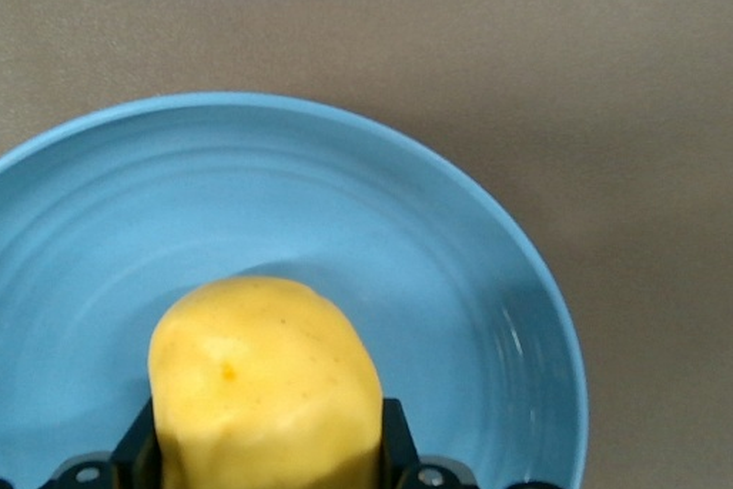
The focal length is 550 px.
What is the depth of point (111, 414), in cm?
16.6
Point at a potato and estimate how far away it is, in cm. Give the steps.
Location: (268, 397)
Edge pixels: (156, 420), (380, 420)
Size in the image = 380 - 156 = 224 px
True size ≈ 5.5 cm
Distance = focal length · true size / size in the image = 550 · 5.5 / 224 = 13.5 cm
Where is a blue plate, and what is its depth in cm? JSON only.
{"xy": [4, 340], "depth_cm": 15.8}
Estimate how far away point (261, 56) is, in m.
0.153
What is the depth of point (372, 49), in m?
0.154
